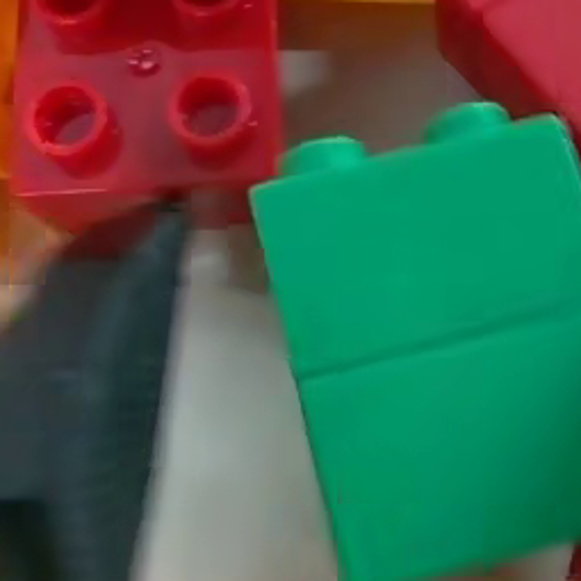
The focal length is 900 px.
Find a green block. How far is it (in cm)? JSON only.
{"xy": [486, 427], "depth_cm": 8.1}
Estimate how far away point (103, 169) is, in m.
0.097
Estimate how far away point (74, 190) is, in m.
0.096
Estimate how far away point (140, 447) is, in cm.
8.3
